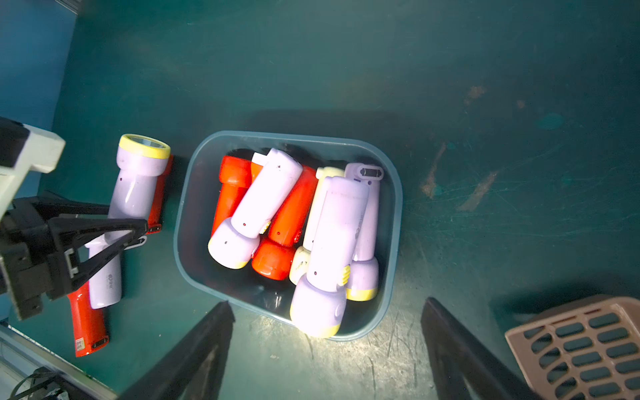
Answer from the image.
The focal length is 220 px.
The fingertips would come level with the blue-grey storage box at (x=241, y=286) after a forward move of 113 millimeters.
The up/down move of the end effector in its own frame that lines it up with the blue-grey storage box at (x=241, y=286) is 105 millimeters down.
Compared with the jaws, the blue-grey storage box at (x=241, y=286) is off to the left.
